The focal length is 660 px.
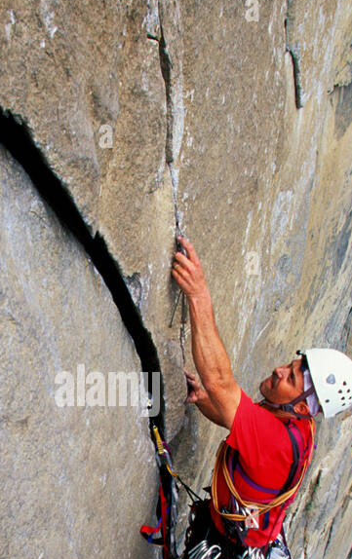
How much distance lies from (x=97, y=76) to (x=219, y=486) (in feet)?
5.74

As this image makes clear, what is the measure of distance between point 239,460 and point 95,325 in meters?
1.01

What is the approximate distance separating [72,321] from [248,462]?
1097 millimetres

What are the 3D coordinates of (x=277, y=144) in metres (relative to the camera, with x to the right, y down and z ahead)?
(0.42, -0.54, 3.10)

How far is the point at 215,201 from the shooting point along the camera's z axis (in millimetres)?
2641

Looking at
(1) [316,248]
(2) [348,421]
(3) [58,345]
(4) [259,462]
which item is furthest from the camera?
(2) [348,421]

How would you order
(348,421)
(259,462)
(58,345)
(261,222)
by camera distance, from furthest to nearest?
(348,421) → (261,222) → (259,462) → (58,345)

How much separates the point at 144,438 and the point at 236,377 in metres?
0.90

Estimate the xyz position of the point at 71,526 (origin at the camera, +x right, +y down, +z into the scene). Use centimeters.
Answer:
(-33, 79, 201)

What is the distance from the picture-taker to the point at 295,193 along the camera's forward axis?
3.54 metres

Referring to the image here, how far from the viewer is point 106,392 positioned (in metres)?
2.16

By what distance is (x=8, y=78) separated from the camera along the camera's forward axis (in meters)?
1.47

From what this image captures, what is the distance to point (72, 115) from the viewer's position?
1.72 m

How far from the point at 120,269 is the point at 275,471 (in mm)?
1138

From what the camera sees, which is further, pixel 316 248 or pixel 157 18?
pixel 316 248

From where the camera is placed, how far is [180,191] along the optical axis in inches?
93.5

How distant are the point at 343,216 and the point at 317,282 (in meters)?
0.47

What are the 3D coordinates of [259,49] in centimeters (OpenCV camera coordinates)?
(29, -79, 269)

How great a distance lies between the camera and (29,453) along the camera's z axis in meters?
1.72

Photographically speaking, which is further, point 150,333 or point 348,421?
point 348,421

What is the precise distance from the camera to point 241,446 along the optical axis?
2560 mm

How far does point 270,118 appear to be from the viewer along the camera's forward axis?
9.69ft

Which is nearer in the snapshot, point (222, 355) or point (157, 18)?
point (157, 18)
